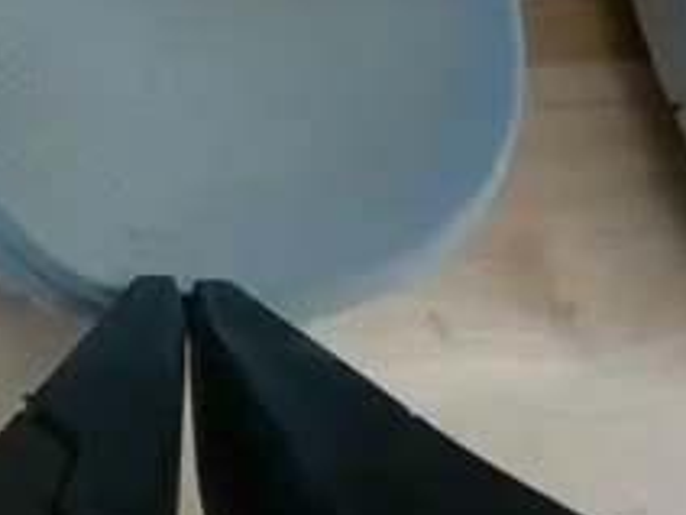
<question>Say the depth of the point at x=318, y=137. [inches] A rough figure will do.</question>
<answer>~5in</answer>
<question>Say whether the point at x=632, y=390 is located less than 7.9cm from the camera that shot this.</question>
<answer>no</answer>
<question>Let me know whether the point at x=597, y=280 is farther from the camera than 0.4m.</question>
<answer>no</answer>
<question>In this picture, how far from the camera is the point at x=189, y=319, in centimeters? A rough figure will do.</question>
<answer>~10cm</answer>
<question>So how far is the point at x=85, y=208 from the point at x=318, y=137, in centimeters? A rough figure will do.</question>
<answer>~3cm</answer>
